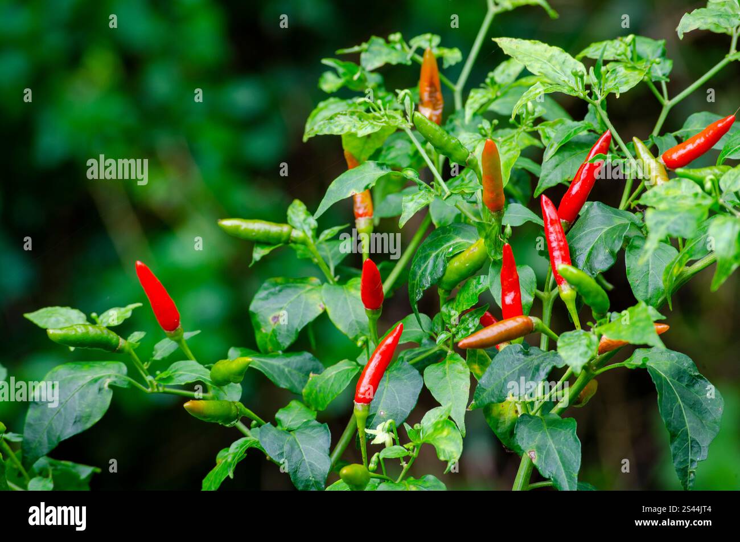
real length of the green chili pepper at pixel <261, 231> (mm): 37
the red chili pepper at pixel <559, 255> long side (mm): 51
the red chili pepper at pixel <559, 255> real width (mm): 7
